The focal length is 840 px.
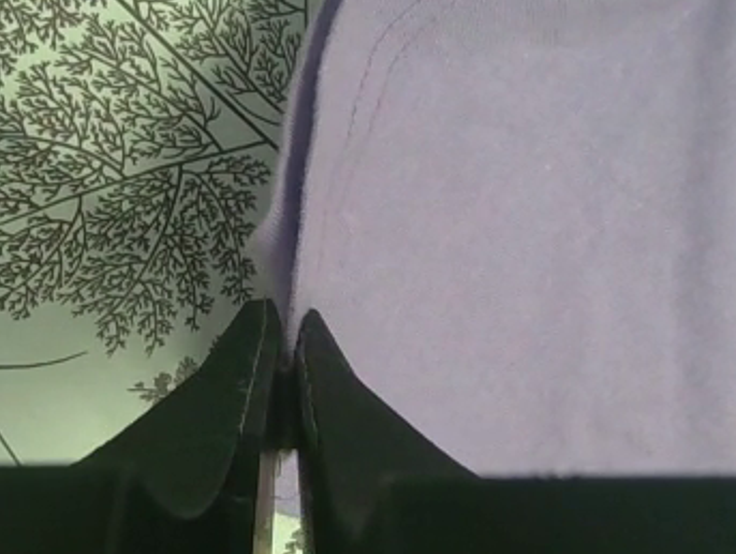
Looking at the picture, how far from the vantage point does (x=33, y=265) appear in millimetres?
150

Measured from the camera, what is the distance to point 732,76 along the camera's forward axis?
0.21m

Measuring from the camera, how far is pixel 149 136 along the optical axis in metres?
0.15

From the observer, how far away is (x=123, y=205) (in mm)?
154

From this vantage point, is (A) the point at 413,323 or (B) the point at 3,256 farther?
(A) the point at 413,323

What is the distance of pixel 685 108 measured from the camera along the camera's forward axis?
0.671 ft

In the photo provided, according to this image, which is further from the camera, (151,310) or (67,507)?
(151,310)

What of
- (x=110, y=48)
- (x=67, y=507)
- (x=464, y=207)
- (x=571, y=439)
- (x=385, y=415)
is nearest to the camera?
(x=67, y=507)

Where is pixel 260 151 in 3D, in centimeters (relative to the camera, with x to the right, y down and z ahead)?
(-2.1, -2.5, 16.2)

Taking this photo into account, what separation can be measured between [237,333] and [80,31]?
0.06 meters

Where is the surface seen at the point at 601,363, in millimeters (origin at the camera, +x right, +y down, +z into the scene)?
(60, 22, 226)

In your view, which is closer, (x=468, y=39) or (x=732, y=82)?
(x=468, y=39)

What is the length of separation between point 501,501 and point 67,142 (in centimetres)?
12.9

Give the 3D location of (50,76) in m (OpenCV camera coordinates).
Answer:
(-0.055, -0.034, 0.139)

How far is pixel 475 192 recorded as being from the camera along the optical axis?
0.613ft

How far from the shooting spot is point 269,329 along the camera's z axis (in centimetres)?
12.8

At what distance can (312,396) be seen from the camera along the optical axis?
3.95 inches

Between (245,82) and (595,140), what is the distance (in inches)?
3.38

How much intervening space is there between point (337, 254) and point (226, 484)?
0.10 m

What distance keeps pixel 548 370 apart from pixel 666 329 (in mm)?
38

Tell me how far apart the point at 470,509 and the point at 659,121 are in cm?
18.7

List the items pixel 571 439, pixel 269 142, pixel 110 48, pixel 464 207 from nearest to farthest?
pixel 110 48 < pixel 269 142 < pixel 464 207 < pixel 571 439

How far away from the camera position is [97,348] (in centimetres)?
16.3
